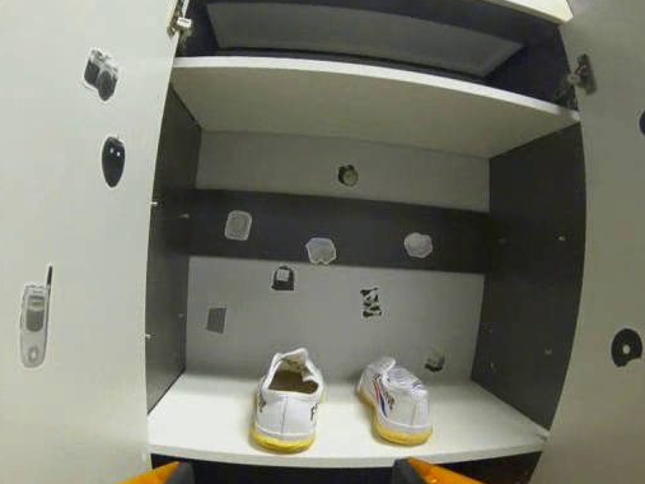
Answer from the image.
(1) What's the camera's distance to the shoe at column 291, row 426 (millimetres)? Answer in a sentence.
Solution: In camera coordinates, the shoe at column 291, row 426 has a depth of 387 millimetres.
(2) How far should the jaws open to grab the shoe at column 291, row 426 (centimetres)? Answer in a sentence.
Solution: The shoe at column 291, row 426 is approximately 6.4 centimetres in width.
